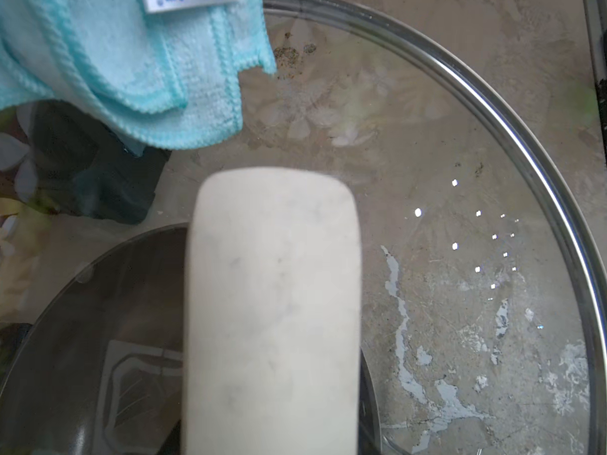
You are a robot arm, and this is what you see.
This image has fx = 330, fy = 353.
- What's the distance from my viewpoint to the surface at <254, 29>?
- 11.2 centimetres.
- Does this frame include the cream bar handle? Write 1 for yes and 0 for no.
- 1
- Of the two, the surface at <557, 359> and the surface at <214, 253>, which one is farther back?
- The surface at <557, 359>.
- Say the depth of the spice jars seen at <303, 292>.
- Can't see any spice jars.
